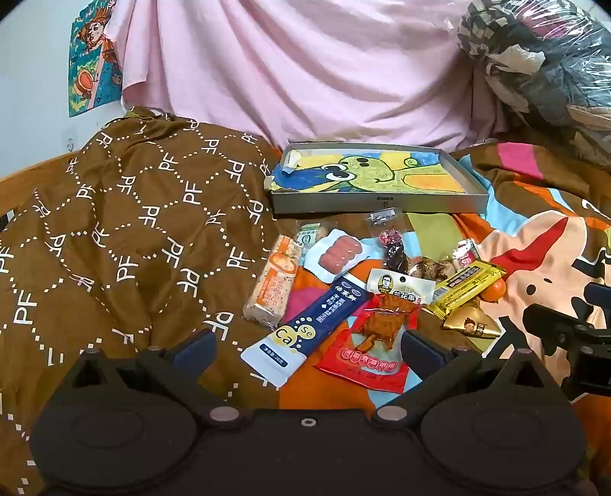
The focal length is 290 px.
In relation to the gold packet located at (471, 324), is the orange bar located at (275, 281) right or left in the image?
left
If the yellow bar located at (468, 284) were picked up and set down at the sausage pack, which way would it have moved across the image: left or right?
left
Toward the gold packet located at (471, 324): does the shallow grey box located at (382, 203) go closer to the camera or farther from the camera?
closer
For grasp planning: is the width of the orange bar located at (275, 281) less than 2.4 cm? True or false?
false
In the picture, would the shallow grey box located at (382, 203) be moved right or left to get to the tangerine?
right
Judging by the photo, is the red packet located at (378, 339) more to the left or more to the right than the gold packet located at (471, 324)?
left
Which direction, right or left, would a robot push the tangerine to get it to the dark plum packet located at (394, 243)?
left
